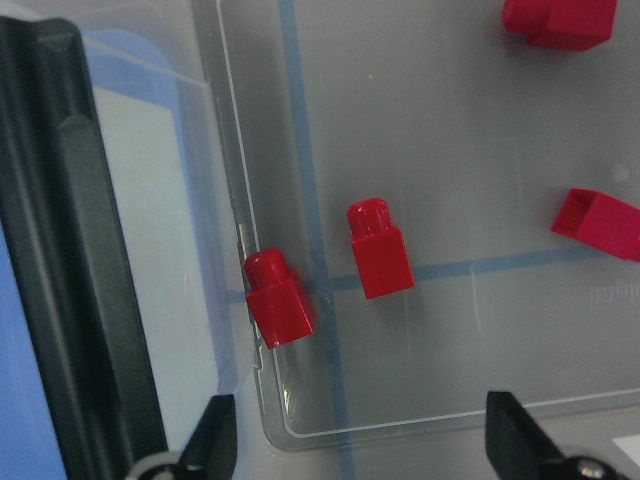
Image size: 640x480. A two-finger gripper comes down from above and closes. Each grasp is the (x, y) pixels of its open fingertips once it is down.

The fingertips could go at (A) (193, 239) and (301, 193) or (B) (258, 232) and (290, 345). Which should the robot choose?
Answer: B

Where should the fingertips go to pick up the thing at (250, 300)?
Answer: [[241, 302], [315, 273]]

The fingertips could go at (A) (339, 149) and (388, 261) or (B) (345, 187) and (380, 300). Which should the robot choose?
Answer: B

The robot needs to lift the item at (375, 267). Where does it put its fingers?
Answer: [[335, 252], [412, 230]]

